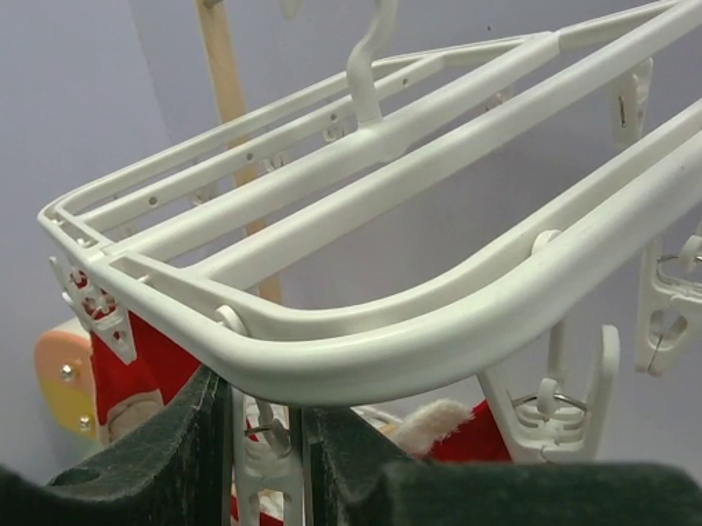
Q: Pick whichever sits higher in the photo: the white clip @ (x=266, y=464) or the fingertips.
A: the fingertips
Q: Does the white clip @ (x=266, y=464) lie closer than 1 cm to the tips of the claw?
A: no
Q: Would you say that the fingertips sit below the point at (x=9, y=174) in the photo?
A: yes
